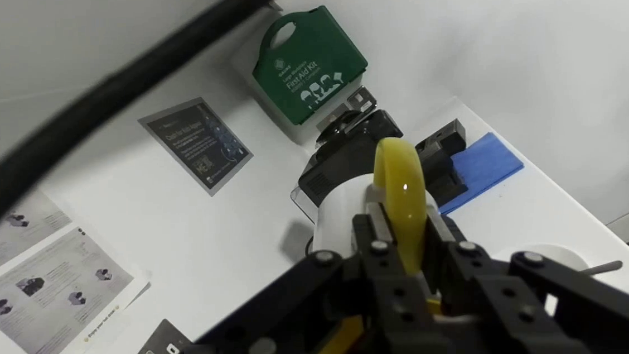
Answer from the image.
Q: Verify: the spot at column 521, row 89 has smaller depth from the camera than the spot at column 148, row 270. Yes or no?
A: no
Q: Roughly how far is the spot at column 148, row 270 from the spot at column 486, row 38 in the actual scene?
A: Roughly 123 centimeters.
Q: i need the depth for the spot at column 611, row 173
A: I'd say 139 centimeters.
Q: Which one is closer up, the spot at column 27, row 115 or the spot at column 601, row 18?
A: The closer one is the spot at column 27, row 115.
Q: Tell me the distance from the viewpoint to the spot at column 567, row 144.
A: That's 137 centimeters.
